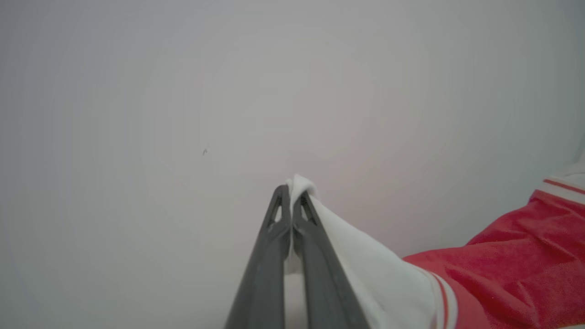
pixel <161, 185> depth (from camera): 0.33m.
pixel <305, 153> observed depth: 0.36m.
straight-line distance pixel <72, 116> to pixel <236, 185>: 0.25m.
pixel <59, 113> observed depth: 0.31m.
